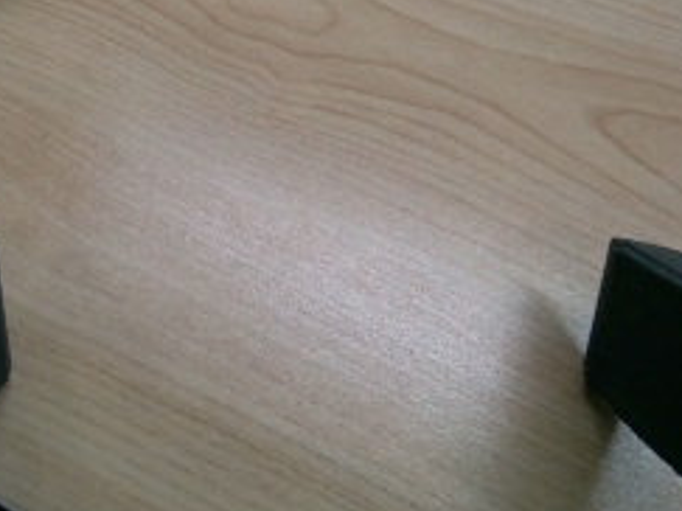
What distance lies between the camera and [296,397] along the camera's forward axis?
98 mm

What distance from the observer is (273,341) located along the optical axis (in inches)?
3.96

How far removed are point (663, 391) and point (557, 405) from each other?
0.02m

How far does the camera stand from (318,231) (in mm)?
109

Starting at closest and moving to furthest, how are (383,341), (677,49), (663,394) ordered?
(663,394), (383,341), (677,49)

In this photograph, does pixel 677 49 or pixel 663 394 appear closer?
pixel 663 394

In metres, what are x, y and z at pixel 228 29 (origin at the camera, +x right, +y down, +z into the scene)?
(-0.023, -0.046, 0.121)

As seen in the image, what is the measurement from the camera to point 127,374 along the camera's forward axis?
9.5 centimetres

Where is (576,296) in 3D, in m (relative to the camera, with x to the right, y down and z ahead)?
(0.039, 0.007, 0.111)

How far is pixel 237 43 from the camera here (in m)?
0.12

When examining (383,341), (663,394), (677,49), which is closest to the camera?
(663,394)

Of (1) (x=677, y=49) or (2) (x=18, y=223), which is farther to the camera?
(1) (x=677, y=49)

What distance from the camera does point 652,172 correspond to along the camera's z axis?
122 millimetres

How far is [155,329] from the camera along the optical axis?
0.10 metres

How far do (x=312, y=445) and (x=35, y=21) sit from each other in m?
0.10

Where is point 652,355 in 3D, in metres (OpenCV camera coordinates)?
(0.037, 0.012, 0.082)

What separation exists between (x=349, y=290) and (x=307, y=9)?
61 millimetres

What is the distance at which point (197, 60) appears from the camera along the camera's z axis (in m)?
0.12

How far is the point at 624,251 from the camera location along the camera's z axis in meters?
0.09

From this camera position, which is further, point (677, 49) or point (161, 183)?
point (677, 49)

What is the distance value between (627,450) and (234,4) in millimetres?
107

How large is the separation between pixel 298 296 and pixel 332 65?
0.05m

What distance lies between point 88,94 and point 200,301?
4.8 cm
